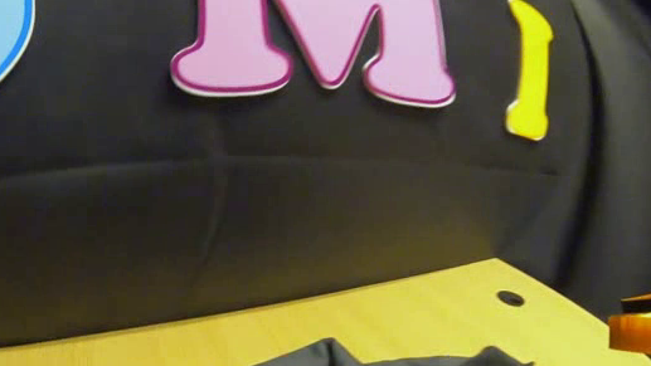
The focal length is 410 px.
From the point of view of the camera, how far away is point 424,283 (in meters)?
0.664

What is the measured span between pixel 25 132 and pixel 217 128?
17.5cm

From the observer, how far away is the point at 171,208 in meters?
0.384

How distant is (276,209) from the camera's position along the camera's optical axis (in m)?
0.452

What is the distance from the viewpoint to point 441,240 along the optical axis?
65.1 centimetres

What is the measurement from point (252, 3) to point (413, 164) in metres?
0.294

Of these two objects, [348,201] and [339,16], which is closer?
[339,16]

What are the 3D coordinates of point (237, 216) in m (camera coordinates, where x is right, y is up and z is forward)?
(-0.096, -0.042, 0.429)

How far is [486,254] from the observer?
30.17 inches

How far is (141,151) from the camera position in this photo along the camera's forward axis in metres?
0.344

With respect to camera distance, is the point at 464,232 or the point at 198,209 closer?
the point at 198,209

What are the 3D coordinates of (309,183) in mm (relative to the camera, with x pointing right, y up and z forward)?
(-18, 0, 458)

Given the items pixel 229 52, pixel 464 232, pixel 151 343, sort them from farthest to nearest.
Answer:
pixel 464 232
pixel 151 343
pixel 229 52

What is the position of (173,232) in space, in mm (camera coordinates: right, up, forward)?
(-159, -57, 396)

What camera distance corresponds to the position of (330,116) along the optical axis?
0.437 m

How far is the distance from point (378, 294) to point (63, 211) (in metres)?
0.466

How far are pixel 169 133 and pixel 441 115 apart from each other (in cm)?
35.3

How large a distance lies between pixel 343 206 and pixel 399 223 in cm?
11.3

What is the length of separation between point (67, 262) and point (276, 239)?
0.242 meters

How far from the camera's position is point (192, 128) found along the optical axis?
36.2cm

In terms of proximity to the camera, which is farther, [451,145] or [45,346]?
[451,145]

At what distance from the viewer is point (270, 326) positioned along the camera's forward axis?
487 millimetres

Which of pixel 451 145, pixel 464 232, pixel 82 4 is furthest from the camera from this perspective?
pixel 464 232
